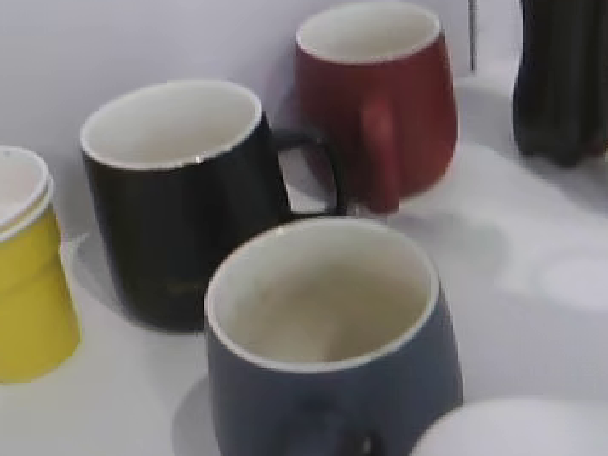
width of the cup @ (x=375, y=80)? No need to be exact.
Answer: Approx. 0.08m.
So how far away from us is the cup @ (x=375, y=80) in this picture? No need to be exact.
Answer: Approx. 0.41m.
